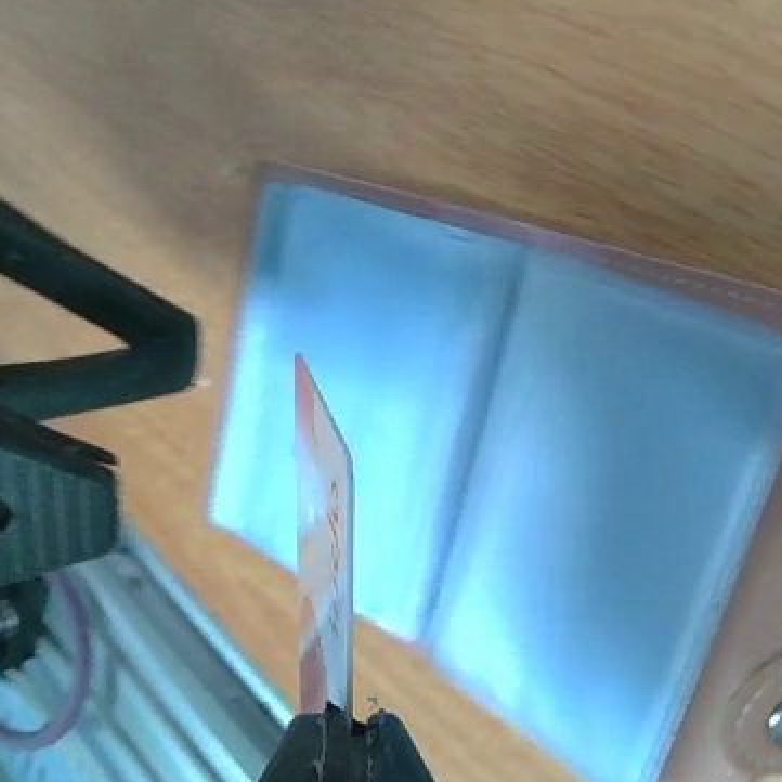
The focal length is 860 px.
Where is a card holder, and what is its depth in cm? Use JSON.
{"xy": [629, 455], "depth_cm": 14.9}
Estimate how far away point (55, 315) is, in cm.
30.7
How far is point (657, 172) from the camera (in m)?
0.154
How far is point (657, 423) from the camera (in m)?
0.144
